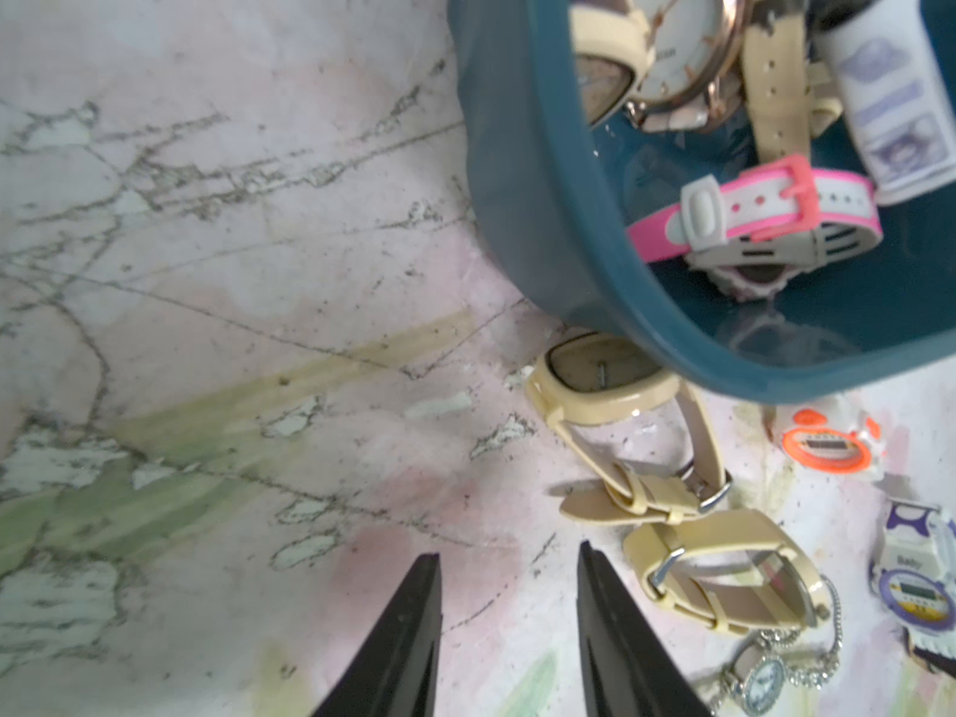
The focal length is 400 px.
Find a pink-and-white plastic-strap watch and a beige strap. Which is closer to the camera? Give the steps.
Pink-and-white plastic-strap watch: at (795, 215), depth ~ 9.9 cm
Beige strap: at (783, 603), depth ~ 15.0 cm
Compare the depths: 9.9 < 15.0
Closer: pink-and-white plastic-strap watch
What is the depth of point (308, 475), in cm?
9.9
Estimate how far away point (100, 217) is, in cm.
8.1
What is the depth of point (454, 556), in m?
0.12
